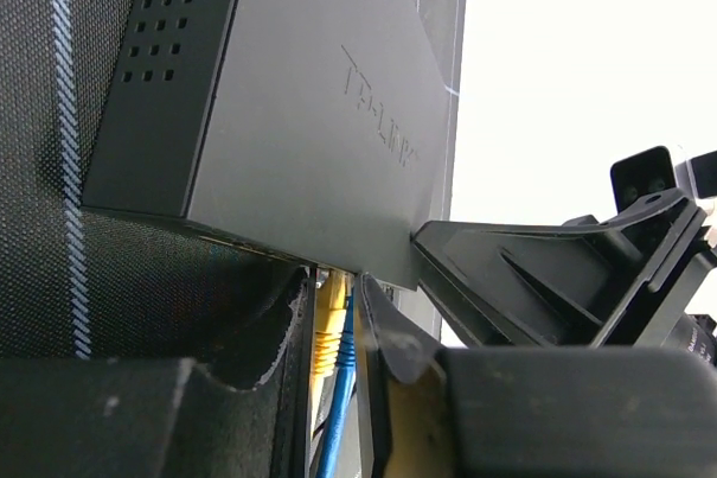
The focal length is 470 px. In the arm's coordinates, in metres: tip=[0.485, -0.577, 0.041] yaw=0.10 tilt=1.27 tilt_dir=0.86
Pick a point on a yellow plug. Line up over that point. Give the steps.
Yellow plug: at (332, 323)
Where the gripper would land: (287, 279)
Error right in the image ≈ -0.005 m, ignoring height (the point only appears right of the landing spot because of the viewpoint)
Error up in the image ≈ -0.011 m
Image right, in the arm's axes = (cos(yaw), sin(yaw)) = (cos(0.10), sin(0.10)) = (0.995, 0.100)
Image up, in the arm's axes = (-sin(yaw), cos(yaw)) = (-0.100, 0.995)
Move = error right · image right + error up · image up = -0.005 · (0.995, 0.100) + (-0.011) · (-0.100, 0.995) = (-0.004, -0.011) m
Goal = tip + move = (0.485, -0.577) + (-0.004, -0.011) = (0.481, -0.588) m
Length of the move = √((-0.004)² + (-0.011)²) = 0.012 m
Already lined up (within 0.02 m)? 0.012 < 0.02, so yes
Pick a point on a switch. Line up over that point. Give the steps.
Switch: at (308, 119)
Where the gripper would land: (287, 279)
Error right in the image ≈ -0.038 m, ignoring height (the point only appears right of the landing spot because of the viewpoint)
Error up in the image ≈ 0.049 m
Image right, in the arm's axes = (cos(yaw), sin(yaw)) = (cos(0.10), sin(0.10)) = (0.995, 0.100)
Image up, in the arm's axes = (-sin(yaw), cos(yaw)) = (-0.100, 0.995)
Move = error right · image right + error up · image up = -0.038 · (0.995, 0.100) + 0.049 · (-0.100, 0.995) = (-0.043, 0.045) m
Goal = tip + move = (0.485, -0.577) + (-0.043, 0.045) = (0.442, -0.532) m
Length of the move = √((-0.043)² + 0.045²) = 0.062 m
Already lined up (within 0.02 m)? 0.062 ≥ 0.02, so no
